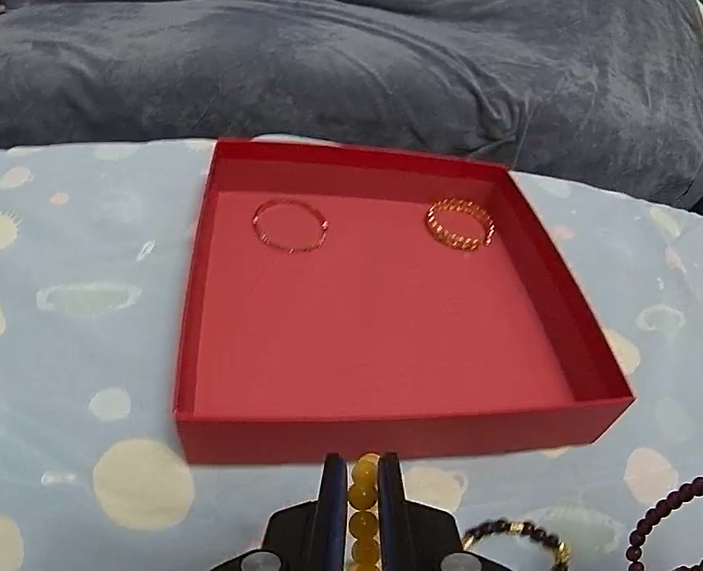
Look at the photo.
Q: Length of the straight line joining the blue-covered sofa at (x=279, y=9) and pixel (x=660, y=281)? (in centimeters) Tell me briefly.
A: Going straight from the blue-covered sofa at (x=279, y=9) to pixel (x=660, y=281) covers 86.8 centimeters.
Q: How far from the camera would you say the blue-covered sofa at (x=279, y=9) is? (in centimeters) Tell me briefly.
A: Looking through the camera, the blue-covered sofa at (x=279, y=9) is about 91.8 centimeters away.
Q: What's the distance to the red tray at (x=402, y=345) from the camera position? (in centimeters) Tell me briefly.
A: In camera coordinates, the red tray at (x=402, y=345) has a depth of 31.1 centimeters.
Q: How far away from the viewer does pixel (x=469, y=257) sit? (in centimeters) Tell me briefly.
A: Seen from the camera, pixel (x=469, y=257) lies at a depth of 38.8 centimeters.
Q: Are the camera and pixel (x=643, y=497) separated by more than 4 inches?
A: yes
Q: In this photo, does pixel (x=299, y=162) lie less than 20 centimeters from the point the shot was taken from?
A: no
